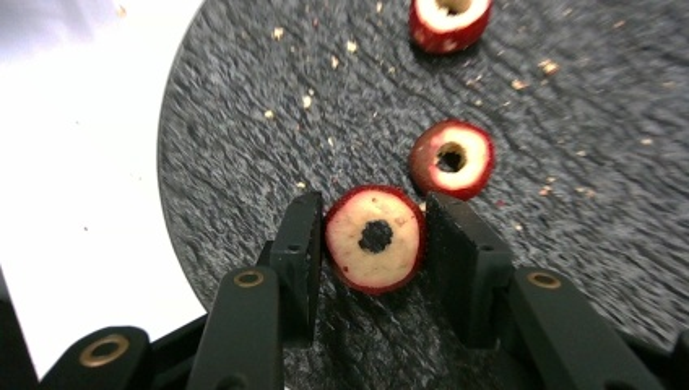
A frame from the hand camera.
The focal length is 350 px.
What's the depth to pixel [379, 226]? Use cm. Approximately 9.6 centimeters.
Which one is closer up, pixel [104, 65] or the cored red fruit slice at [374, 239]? The cored red fruit slice at [374, 239] is in front.
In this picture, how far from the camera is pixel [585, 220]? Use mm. Looks like 121 millimeters.
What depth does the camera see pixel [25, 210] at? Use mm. It's 178 millimeters away.
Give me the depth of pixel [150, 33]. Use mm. The camera is 179 millimeters from pixel [150, 33].
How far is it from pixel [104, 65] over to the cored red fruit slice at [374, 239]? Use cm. My estimate is 17.6 centimeters.
